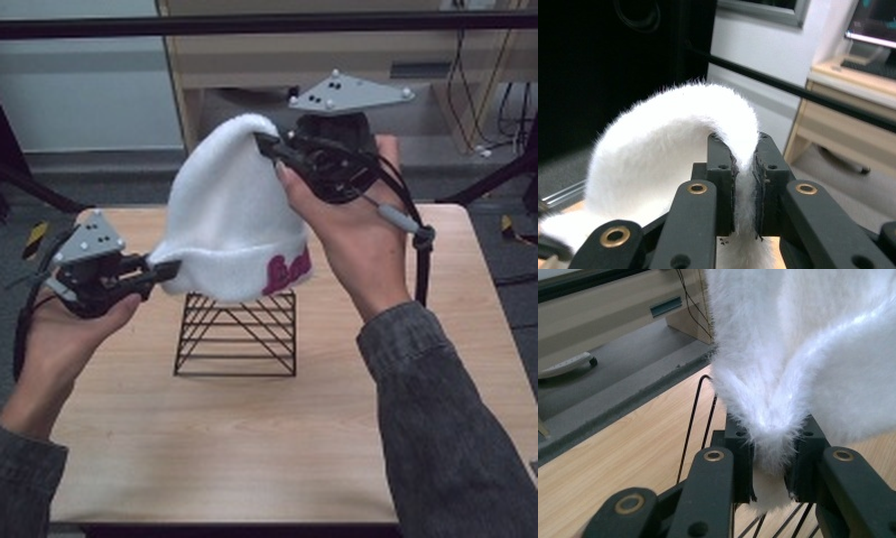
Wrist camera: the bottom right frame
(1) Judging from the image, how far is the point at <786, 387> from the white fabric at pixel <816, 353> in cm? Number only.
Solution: 1.8
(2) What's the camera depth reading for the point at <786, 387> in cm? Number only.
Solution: 9.2
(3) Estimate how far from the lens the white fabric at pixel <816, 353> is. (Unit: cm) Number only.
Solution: 9.3
